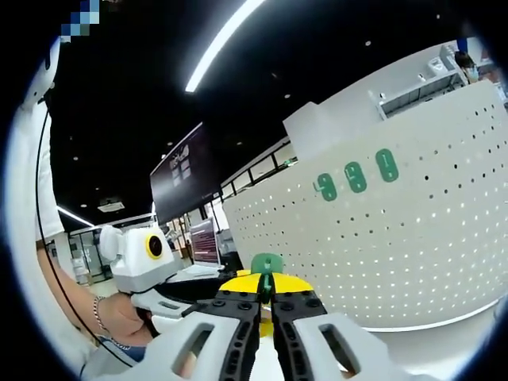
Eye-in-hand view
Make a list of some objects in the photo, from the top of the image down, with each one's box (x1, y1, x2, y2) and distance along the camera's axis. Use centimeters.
1. black monitor: [150, 123, 221, 225]; 73.6 cm
2. laptop: [168, 217, 224, 283]; 83.4 cm

